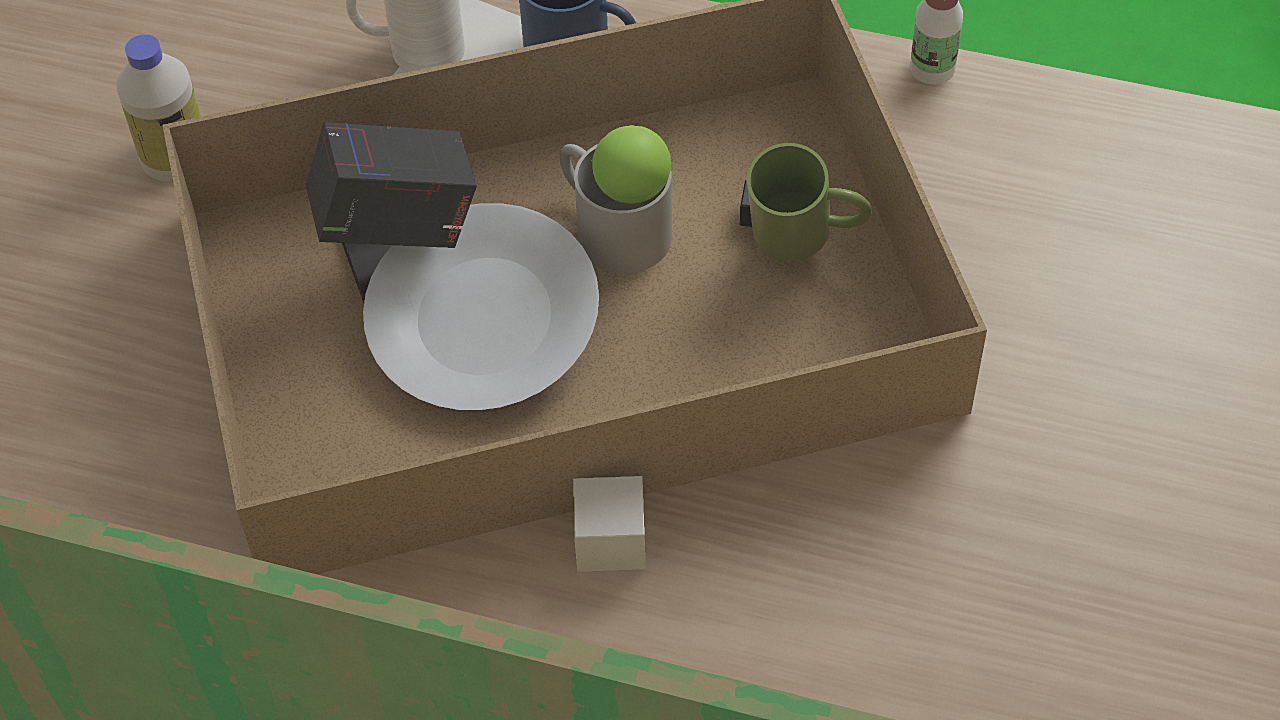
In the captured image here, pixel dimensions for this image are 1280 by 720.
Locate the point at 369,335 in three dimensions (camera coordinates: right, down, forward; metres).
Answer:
(-0.229, -0.021, 1.817)

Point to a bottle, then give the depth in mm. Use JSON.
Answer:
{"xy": [154, 101], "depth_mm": 1873}

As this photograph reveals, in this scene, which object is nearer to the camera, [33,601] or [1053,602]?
[33,601]

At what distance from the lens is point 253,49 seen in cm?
204.9

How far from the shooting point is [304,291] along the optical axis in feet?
6.160

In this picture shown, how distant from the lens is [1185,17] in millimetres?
3140

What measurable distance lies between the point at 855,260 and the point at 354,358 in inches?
17.54

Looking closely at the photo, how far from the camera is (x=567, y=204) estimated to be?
6.324ft

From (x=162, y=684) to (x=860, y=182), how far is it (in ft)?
2.609

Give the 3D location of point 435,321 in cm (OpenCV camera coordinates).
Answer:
(-17.6, -3.3, 184.1)

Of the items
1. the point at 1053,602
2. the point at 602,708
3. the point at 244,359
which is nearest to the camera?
the point at 602,708

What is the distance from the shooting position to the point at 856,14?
124.31 inches

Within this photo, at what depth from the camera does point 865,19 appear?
3151mm

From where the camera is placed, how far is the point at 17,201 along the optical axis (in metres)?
1.947

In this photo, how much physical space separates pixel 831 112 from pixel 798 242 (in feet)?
0.683

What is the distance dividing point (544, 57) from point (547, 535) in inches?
17.23

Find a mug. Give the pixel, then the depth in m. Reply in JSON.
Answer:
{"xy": [616, 230], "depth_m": 1.832}

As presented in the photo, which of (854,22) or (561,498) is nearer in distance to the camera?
(561,498)

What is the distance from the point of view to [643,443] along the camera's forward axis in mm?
1692
